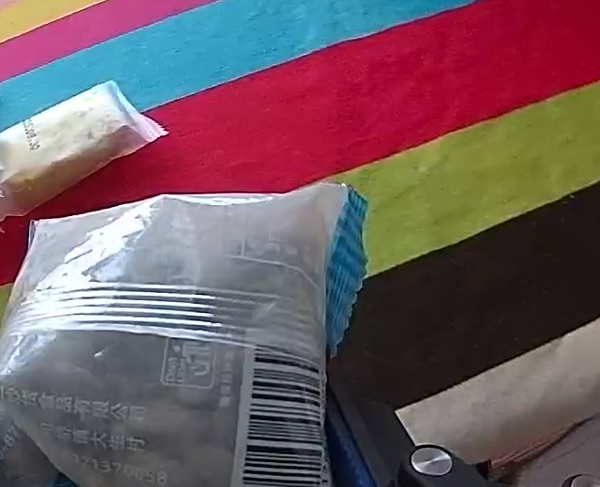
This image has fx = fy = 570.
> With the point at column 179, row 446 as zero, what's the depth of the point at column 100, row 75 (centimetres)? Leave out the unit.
17.8
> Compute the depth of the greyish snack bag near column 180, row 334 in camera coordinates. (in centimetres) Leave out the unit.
8.3
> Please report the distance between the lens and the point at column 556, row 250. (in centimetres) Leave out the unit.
18.0
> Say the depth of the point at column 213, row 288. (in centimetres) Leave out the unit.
8.7
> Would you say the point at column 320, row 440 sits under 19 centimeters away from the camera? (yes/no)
Yes
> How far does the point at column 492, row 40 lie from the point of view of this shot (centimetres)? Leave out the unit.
23.2
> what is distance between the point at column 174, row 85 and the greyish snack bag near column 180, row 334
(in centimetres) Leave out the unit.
18.5
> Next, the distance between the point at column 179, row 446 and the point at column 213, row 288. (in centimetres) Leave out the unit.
2.5
